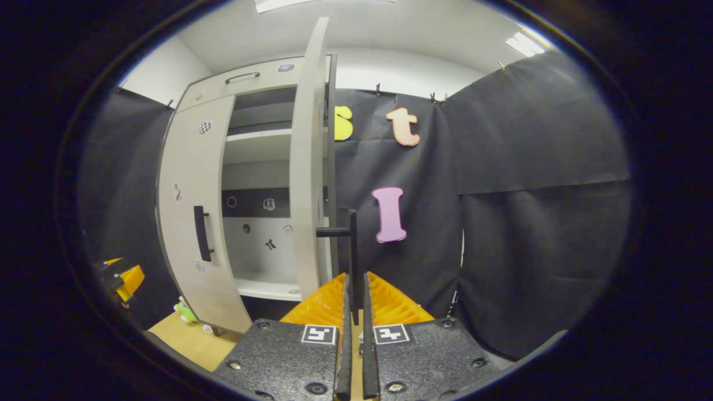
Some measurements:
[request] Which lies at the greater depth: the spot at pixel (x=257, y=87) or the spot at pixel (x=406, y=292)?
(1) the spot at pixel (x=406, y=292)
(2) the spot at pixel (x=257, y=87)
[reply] 1
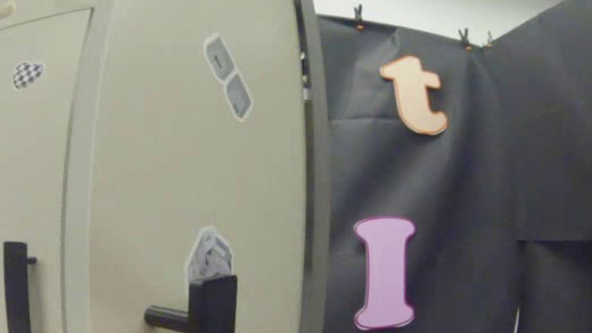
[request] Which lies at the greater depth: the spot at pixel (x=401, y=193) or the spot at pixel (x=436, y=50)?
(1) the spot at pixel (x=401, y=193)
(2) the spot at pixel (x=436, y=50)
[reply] 2
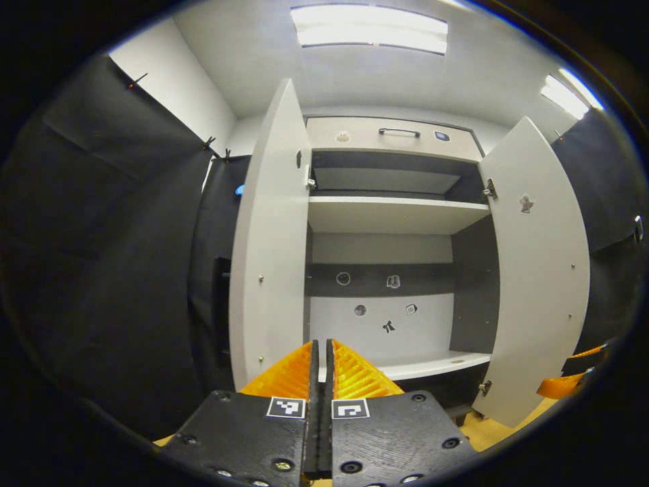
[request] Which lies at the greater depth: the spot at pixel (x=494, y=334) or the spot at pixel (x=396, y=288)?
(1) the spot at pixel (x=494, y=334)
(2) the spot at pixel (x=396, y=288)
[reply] 2
